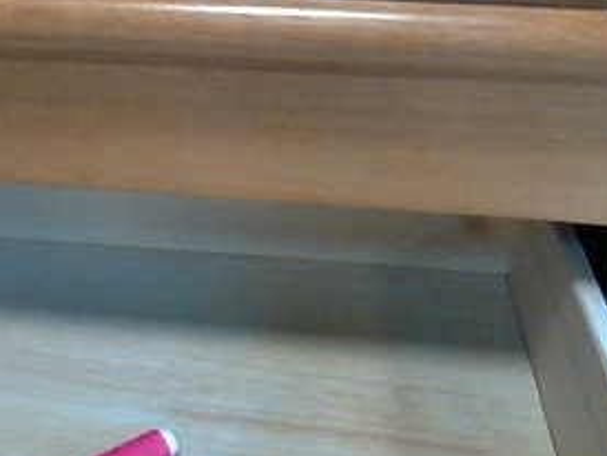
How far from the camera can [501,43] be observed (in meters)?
0.303

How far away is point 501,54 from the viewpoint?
30.5 cm

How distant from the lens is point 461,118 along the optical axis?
328 mm

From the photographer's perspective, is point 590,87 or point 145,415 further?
point 145,415

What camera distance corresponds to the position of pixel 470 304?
0.489 metres

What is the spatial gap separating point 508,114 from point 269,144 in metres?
0.086

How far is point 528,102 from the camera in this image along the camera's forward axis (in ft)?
1.062

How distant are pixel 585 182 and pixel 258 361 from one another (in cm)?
17.8

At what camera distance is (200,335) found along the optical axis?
1.480ft

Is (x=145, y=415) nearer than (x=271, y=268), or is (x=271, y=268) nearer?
(x=145, y=415)

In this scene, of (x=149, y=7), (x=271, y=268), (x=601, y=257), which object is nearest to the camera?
(x=149, y=7)

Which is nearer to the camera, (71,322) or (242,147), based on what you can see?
(242,147)

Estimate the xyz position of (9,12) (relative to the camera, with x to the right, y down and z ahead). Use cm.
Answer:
(-10.3, -7.6, 29.9)

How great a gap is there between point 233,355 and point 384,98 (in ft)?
0.568

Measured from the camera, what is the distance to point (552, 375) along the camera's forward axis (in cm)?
41.5

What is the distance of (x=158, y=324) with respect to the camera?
455 millimetres

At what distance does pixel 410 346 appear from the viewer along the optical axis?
1.499 ft

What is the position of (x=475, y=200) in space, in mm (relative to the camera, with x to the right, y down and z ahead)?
(64, -11, 349)

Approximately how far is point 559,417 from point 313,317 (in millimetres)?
130

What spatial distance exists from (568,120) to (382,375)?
0.165 meters

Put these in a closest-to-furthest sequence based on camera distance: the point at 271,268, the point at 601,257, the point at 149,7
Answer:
the point at 149,7 < the point at 601,257 < the point at 271,268

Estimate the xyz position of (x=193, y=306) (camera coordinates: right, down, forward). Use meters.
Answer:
(-0.059, 0.042, 0.469)

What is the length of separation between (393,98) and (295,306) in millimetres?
181
